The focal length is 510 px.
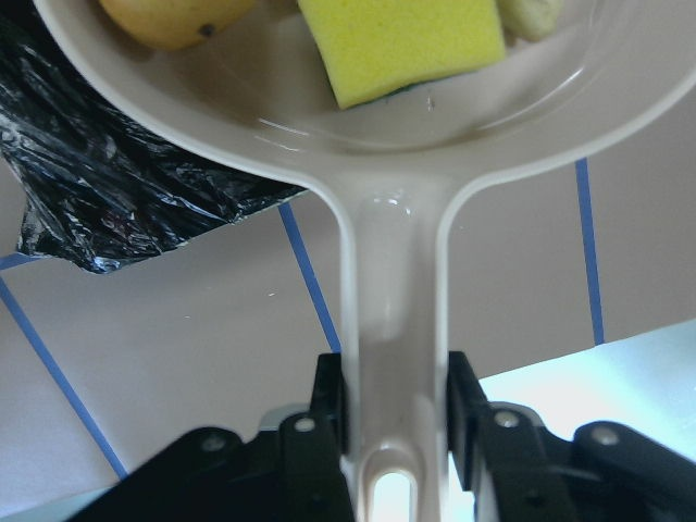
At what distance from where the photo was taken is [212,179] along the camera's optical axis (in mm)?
296

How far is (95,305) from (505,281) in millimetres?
346

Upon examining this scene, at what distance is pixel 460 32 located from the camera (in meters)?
0.184

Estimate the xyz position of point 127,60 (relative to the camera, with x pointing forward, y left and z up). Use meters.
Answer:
(0.164, 0.074, 0.065)

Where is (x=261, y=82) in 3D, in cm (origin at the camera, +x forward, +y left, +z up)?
(19.2, 3.6, 6.7)

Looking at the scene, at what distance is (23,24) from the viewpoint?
26.2 cm

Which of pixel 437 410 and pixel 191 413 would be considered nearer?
pixel 437 410

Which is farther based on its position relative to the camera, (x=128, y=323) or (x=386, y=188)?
(x=128, y=323)

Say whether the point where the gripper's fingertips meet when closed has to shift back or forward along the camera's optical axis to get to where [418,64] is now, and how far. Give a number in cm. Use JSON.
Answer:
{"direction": "forward", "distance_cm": 2.9}

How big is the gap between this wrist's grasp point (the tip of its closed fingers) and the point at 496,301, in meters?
0.313

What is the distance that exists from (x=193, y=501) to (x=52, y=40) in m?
0.270

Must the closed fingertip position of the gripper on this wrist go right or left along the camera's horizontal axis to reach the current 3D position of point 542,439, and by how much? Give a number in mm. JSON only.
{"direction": "right", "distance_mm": 27}

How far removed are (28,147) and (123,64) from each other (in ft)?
0.502

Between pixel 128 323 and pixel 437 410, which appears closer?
pixel 437 410

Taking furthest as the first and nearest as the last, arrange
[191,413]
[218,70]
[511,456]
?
[191,413] → [218,70] → [511,456]

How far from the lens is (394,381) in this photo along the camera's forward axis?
5.47 inches

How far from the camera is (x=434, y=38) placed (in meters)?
0.185

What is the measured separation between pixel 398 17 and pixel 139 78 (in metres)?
0.092

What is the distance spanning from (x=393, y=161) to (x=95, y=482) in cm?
47.9

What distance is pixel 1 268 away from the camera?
0.397 m

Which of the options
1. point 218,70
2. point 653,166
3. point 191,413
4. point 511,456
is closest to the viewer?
point 511,456

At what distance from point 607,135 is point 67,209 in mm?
272

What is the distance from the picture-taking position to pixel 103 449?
1.555 feet

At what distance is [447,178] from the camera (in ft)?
0.484

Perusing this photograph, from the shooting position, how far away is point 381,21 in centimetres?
18.3

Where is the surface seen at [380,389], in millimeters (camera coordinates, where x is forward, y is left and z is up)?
(139, -6, -36)

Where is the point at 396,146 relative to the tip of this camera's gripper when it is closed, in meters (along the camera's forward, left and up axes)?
(0.037, -0.004, 0.083)
